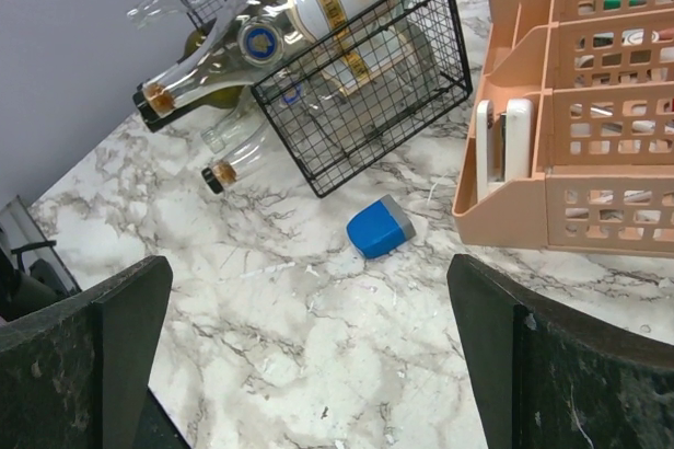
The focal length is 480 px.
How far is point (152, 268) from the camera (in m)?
0.13
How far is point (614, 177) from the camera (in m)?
0.29
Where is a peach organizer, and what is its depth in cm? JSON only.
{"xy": [636, 70], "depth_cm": 39.6}
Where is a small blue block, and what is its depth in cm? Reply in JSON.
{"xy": [381, 229], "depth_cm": 41.3}
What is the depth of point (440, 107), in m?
0.50
